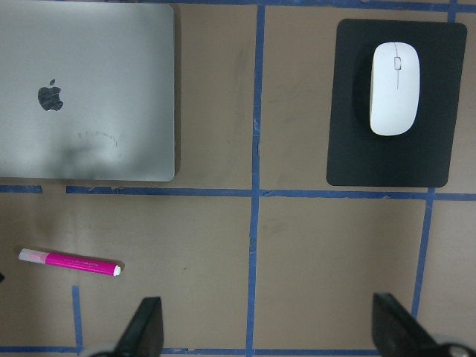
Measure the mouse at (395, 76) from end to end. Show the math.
Physical span ≈ 11.0 cm
Edge pixels: (393, 134), (397, 41)
Apparent span = √((397 − 393)² + (134 − 41)²) = 93 px
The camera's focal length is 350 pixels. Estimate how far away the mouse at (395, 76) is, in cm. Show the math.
Distance from the camera = focal length × physical span / apparent span = 350 × 11.0 / 93 = 41.4 cm
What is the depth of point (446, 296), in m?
0.49
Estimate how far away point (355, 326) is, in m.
0.50
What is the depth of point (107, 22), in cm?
40.5
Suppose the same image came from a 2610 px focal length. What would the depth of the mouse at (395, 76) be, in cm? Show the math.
Distance from the camera = focal length × physical span / apparent span = 2610 × 11.0 / 93 = 308.7 cm
